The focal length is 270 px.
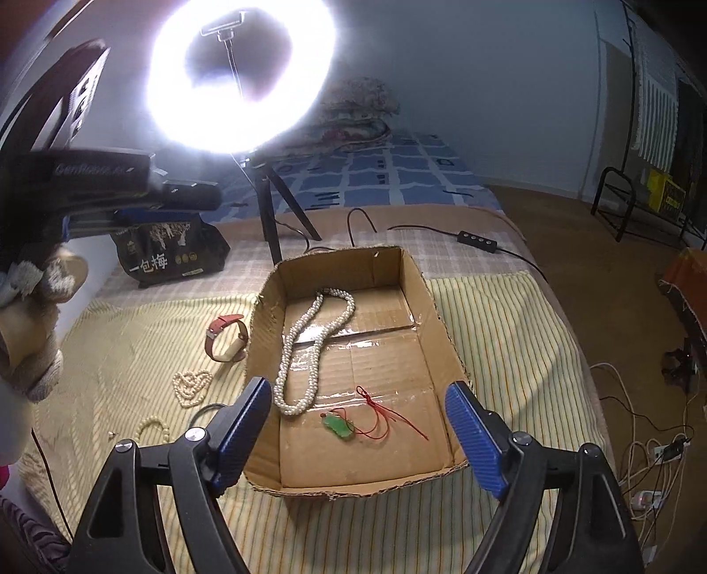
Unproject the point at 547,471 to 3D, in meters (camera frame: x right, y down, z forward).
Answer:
(0.058, 0.050, 0.055)

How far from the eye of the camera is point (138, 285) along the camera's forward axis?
0.450 m

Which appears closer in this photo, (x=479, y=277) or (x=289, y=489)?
(x=289, y=489)

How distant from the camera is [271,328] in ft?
0.958

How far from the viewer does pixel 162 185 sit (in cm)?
10.7

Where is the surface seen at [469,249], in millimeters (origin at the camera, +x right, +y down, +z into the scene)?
(187, -96, 416)

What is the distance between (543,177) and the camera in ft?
4.413

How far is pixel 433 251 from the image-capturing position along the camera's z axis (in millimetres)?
417

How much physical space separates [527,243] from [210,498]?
4.199 feet

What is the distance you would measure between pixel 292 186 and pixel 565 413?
818mm

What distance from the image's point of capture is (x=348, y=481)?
197 millimetres

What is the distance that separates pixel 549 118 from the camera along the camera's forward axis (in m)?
1.037

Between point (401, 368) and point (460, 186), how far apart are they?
1.966 feet

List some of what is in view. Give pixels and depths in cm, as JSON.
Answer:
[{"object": "cardboard box", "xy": [420, 285], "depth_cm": 28.4}]

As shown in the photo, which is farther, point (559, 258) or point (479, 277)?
point (559, 258)

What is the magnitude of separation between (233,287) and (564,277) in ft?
3.608

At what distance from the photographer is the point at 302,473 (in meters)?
0.203

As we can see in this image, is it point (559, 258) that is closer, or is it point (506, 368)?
point (506, 368)
